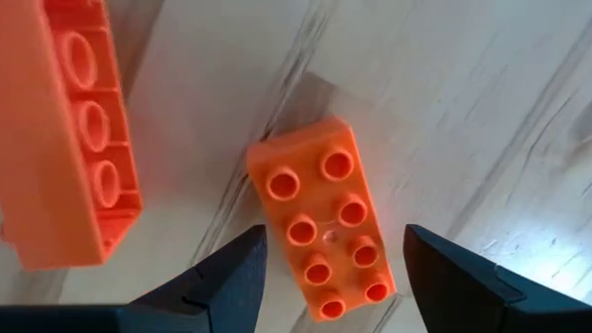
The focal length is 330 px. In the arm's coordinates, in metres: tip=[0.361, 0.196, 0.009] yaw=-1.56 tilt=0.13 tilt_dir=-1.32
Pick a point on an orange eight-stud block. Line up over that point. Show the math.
Orange eight-stud block: at (307, 173)
Where the gripper would land: (338, 237)
Error right in the picture ≈ -0.012 m
Error up in the picture ≈ 0.025 m
Picture right, in the arm's axes = (cos(yaw), sin(yaw)) = (cos(-1.56), sin(-1.56)) = (0.011, -1.000)
Picture up, in the arm's axes = (-sin(yaw), cos(yaw)) = (1.000, 0.011)
Move = error right × picture right + error up × picture up = -0.012 × (0.011, -1.000) + 0.025 × (1.000, 0.011) = (0.025, 0.012) m
Goal = tip + move = (0.361, 0.196) + (0.025, 0.012) = (0.386, 0.208) m
Length of the move = √(0.025² + 0.012²) = 0.028 m
Lined up already (within 0.02 m)? 0.028 ≥ 0.02, so no
